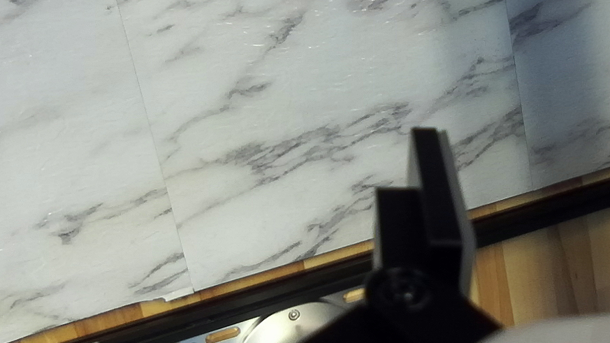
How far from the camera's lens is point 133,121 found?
0.55 metres

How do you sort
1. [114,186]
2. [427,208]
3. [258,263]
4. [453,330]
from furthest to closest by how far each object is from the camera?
1. [258,263]
2. [114,186]
3. [427,208]
4. [453,330]

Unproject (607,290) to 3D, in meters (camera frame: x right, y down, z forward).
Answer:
(0.290, 0.114, 0.696)

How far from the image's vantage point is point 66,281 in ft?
1.85

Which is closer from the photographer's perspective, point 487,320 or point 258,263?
point 487,320

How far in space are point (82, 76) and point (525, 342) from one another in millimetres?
501

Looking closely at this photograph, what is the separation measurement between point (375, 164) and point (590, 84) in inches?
8.21

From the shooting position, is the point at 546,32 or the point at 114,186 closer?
the point at 114,186

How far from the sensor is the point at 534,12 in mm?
610

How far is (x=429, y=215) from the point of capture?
11.6 cm

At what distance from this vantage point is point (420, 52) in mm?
593

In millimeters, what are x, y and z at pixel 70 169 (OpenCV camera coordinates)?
(-171, -2, 548)

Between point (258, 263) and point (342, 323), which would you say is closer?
point (342, 323)

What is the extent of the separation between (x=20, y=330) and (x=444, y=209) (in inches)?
20.31

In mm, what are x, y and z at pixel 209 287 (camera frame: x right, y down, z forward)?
(-75, 92, 592)

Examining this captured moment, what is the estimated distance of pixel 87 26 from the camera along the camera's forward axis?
530mm

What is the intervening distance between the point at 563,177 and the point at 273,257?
0.27 m

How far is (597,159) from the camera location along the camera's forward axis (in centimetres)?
65.4

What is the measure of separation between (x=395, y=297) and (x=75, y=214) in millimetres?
486

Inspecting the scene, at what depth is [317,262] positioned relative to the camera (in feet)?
2.00

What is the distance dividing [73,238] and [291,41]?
220 mm

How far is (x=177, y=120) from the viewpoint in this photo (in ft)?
1.83

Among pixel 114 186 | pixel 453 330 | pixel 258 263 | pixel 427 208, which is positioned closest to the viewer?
pixel 453 330
